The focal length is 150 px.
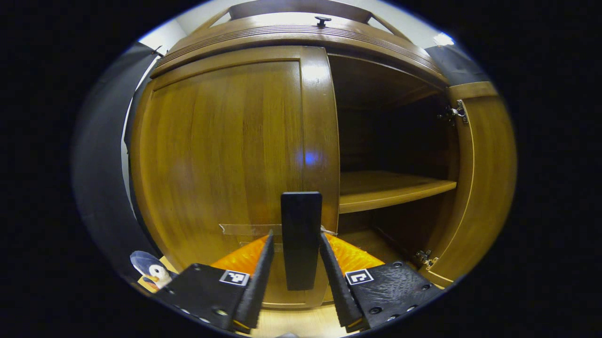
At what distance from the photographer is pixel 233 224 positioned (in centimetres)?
13.2

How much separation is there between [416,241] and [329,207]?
0.330 metres

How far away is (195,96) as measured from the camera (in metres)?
0.113

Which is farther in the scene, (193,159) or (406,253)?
(406,253)

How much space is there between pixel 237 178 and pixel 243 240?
7.6 centimetres

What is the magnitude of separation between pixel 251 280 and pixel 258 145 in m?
0.116

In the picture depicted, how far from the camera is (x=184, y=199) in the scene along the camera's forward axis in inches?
4.94

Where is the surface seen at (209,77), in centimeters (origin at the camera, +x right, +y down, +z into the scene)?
(-10.0, -12.0, 11.2)

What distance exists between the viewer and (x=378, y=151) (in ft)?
1.510

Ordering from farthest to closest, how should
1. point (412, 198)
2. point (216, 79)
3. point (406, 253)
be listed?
point (406, 253), point (412, 198), point (216, 79)

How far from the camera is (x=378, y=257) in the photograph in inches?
12.67

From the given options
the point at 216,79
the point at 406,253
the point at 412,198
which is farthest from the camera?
the point at 406,253

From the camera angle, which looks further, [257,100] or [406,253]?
[406,253]

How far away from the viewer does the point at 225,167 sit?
4.94 inches

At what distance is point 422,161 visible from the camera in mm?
262

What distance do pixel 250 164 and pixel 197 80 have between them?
5.36 inches

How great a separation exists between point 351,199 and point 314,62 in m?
0.174

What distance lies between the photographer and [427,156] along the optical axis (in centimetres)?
24.2

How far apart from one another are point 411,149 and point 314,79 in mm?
322

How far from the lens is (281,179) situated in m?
0.130

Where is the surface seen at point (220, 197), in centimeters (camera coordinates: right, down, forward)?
(-7.6, 2.8, 12.8)

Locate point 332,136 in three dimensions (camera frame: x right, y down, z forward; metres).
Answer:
(0.029, -0.035, 0.126)
